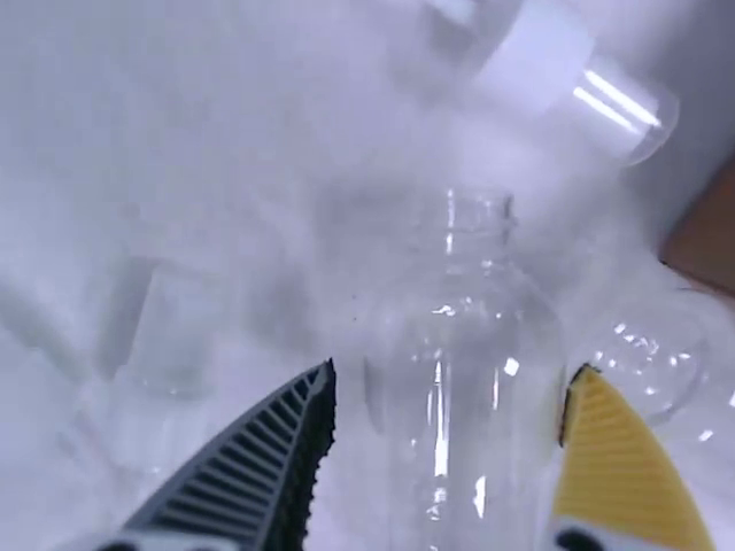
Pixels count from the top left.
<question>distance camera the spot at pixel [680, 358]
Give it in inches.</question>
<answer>6</answer>
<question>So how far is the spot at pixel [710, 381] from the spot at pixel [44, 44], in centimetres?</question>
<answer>19</answer>
